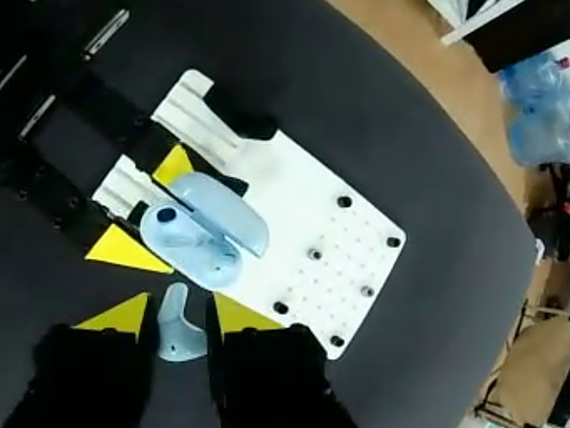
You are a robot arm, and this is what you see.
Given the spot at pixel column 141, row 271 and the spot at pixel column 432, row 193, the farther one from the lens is the spot at pixel column 432, row 193.
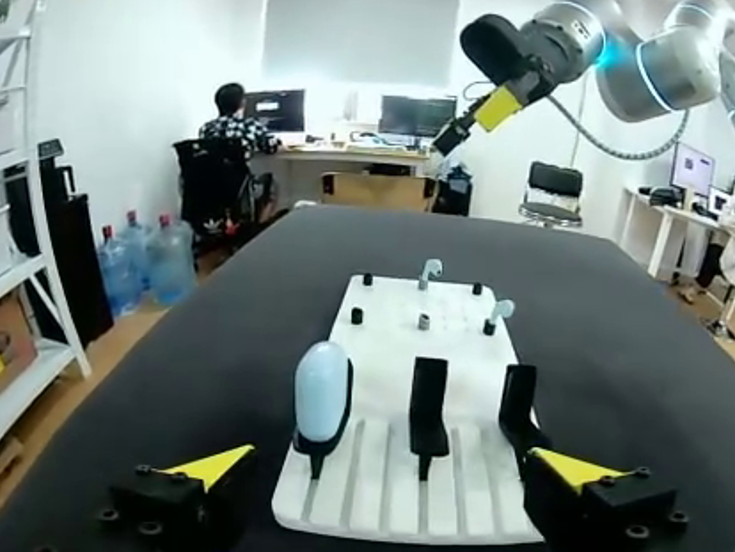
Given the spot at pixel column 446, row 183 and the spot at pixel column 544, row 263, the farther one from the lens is the spot at pixel column 446, row 183.
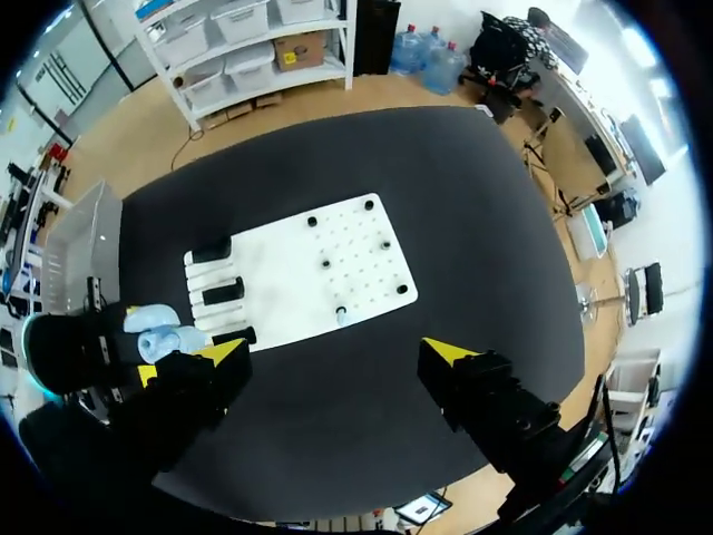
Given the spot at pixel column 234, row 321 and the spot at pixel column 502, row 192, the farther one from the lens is the spot at pixel column 502, row 192.
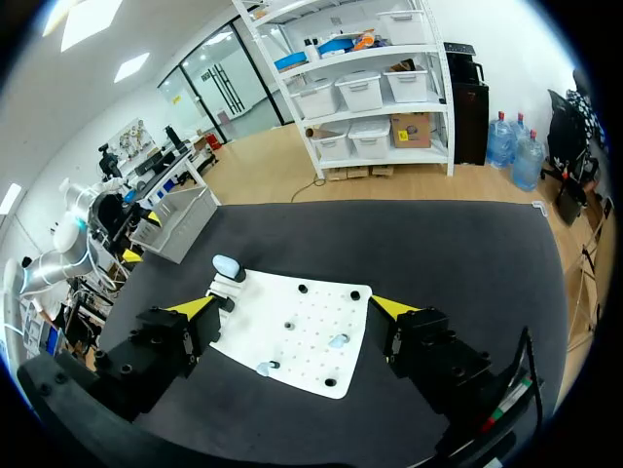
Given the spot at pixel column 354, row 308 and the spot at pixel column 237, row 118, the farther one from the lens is the spot at pixel column 237, row 118.
